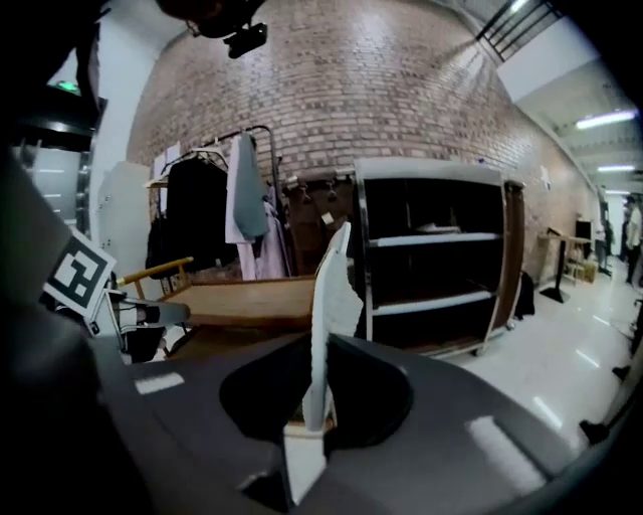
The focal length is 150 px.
Estimate the true distance between pixel (262, 246) and pixel (281, 144). -> 774 mm
Estimate the true distance between pixel (364, 236) and pixel (267, 317). -> 416 mm
Estimate the true distance between pixel (425, 299) and pixel (200, 159). -> 1441 mm
Need to know if pixel (267, 317) is further from the camera than pixel (200, 159). -> no
